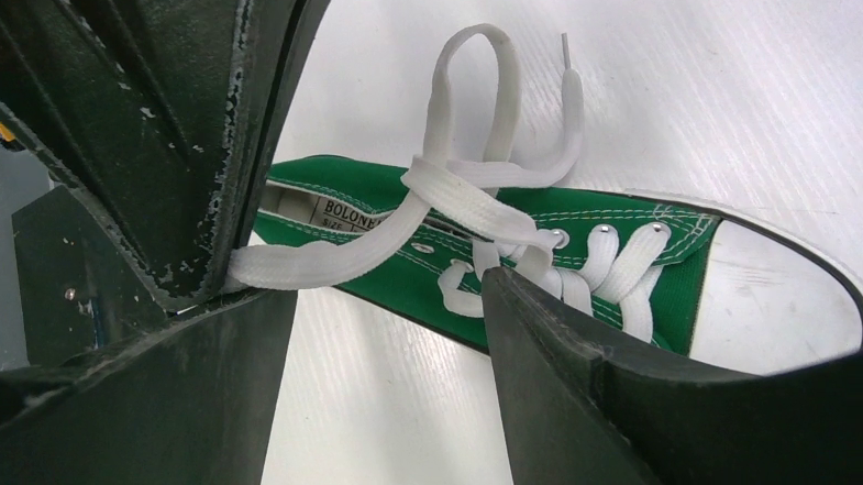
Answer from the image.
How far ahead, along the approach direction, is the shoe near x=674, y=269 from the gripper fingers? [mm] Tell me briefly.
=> About 16 mm along the axis.
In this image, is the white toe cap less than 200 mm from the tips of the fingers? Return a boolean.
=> True
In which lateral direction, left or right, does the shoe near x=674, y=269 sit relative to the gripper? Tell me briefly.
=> For the shoe near x=674, y=269, it's right.
